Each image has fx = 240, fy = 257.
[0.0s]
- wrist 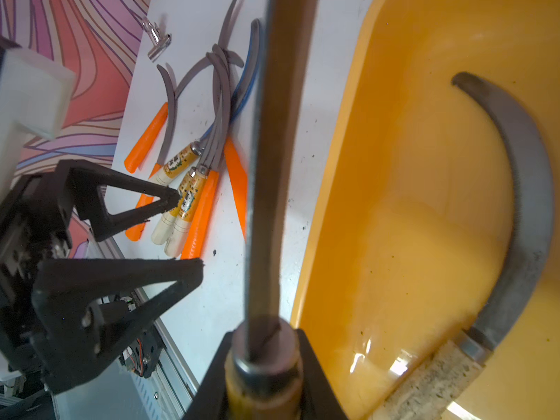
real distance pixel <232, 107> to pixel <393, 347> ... 30cm
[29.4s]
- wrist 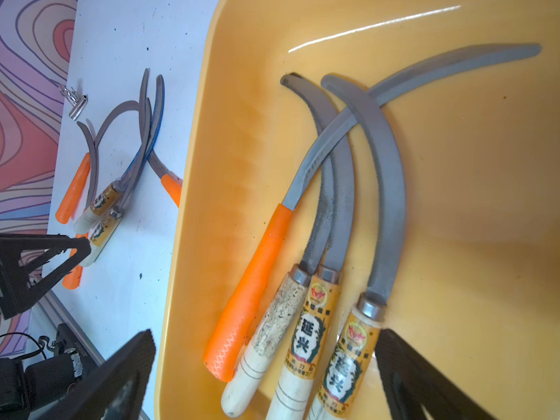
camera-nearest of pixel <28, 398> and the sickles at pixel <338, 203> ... the sickles at pixel <338, 203>
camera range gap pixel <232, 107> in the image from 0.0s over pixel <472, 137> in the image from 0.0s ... 15cm
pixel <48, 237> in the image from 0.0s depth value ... 14cm
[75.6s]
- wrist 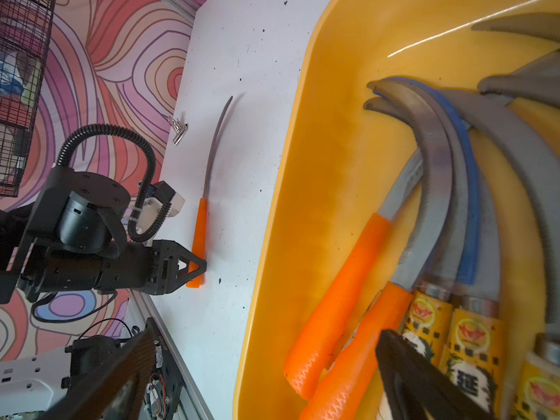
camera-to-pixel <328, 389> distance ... 16cm
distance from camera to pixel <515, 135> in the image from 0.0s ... 15cm
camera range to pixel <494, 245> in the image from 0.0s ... 15cm
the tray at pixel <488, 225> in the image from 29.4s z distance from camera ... 14cm
